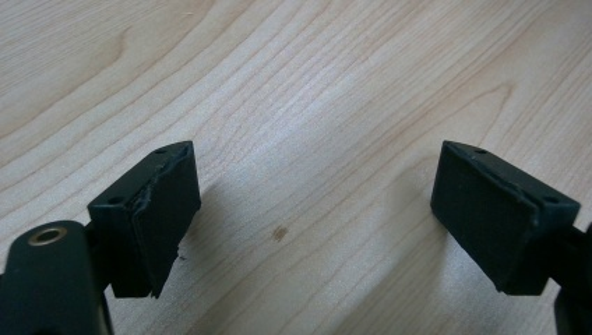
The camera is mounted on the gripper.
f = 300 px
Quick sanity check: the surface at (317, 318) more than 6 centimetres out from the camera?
yes
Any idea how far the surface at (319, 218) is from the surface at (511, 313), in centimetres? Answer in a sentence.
The direct distance between the surface at (319, 218) and the surface at (511, 313) works out to 6.4 centimetres.
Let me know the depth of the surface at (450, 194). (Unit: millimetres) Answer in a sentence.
The estimated depth of the surface at (450, 194) from the camera is 88 millimetres.
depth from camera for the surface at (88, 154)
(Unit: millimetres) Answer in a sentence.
In this image, the depth of the surface at (88, 154) is roughly 110 millimetres.
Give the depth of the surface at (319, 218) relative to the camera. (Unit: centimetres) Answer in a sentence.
The distance between the lens and the surface at (319, 218) is 10.2 centimetres.
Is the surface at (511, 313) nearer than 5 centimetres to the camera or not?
no
